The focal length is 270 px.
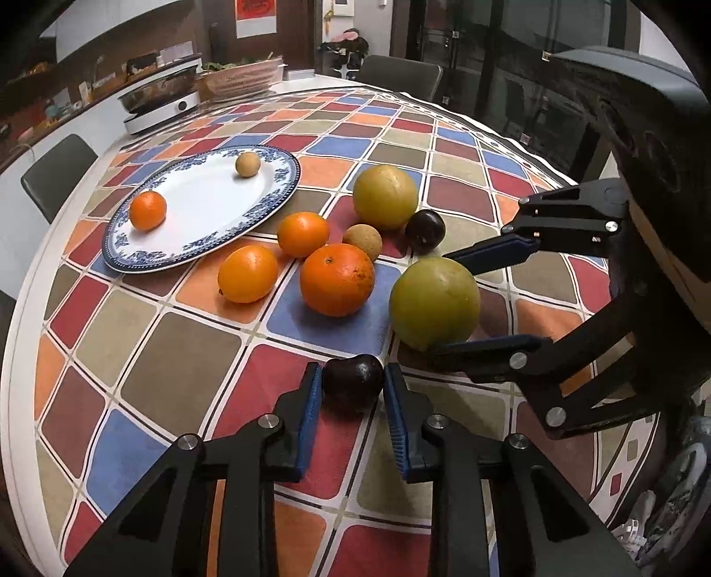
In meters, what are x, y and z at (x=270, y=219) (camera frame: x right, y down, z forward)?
(-0.068, -0.069, 0.213)

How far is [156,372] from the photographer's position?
0.130 metres

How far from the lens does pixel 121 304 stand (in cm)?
15.7

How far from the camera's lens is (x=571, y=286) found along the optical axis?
0.180m

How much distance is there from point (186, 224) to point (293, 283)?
13.1cm

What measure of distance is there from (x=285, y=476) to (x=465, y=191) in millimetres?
288

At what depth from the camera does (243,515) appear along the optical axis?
4.3cm

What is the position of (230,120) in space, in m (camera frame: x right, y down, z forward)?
(-0.246, -0.366, 0.422)

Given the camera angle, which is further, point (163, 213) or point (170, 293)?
point (163, 213)

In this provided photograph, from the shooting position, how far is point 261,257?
0.152 metres

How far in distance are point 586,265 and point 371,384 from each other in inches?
10.05

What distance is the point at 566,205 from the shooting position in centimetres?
11.0

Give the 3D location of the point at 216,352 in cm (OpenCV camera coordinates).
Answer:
(-7.8, 2.9, 14.1)

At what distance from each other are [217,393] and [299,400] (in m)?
0.064

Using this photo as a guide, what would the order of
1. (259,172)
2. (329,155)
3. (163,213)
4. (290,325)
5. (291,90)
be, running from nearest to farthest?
(290,325), (163,213), (259,172), (329,155), (291,90)

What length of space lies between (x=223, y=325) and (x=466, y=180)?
28.4cm

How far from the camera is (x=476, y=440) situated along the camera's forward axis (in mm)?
71

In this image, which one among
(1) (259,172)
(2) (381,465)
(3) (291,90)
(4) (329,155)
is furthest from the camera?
(3) (291,90)

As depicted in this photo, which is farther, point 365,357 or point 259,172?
point 259,172

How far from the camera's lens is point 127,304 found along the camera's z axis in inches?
6.21

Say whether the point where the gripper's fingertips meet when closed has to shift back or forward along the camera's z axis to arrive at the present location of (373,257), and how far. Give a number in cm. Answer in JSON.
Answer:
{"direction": "forward", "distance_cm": 4.0}

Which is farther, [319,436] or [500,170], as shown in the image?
[500,170]

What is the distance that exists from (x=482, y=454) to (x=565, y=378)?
0.043m

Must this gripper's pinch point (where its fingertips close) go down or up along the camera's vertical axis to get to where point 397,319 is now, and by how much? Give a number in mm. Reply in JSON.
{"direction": "up", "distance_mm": 26}

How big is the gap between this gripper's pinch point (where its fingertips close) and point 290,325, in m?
0.047

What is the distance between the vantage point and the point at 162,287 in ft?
0.551

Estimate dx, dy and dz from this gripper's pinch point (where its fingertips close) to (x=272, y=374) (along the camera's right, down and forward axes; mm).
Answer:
(-42, 3, 5)
